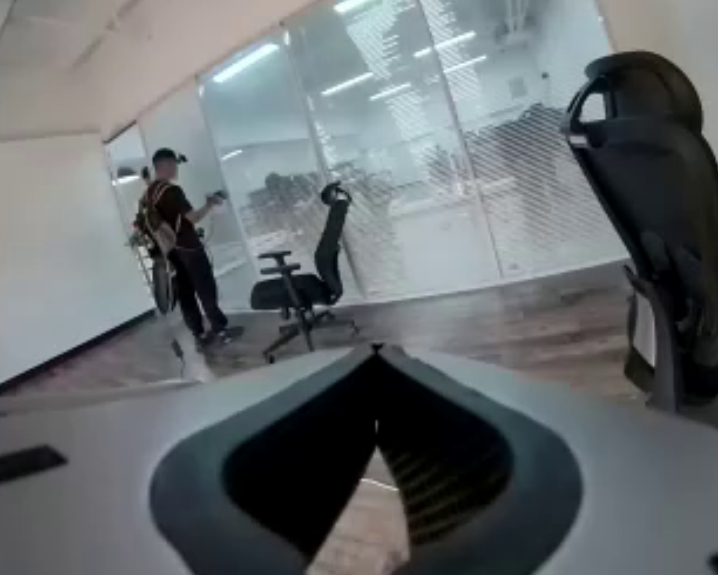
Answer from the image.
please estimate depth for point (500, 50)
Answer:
1.70 m.
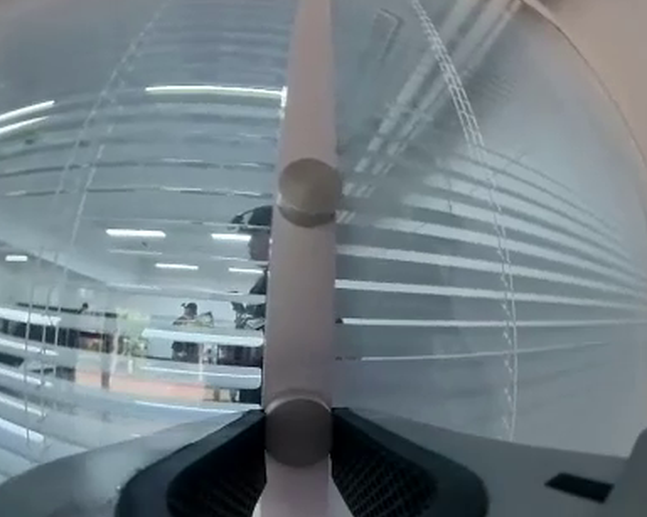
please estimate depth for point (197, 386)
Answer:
0.11 m.
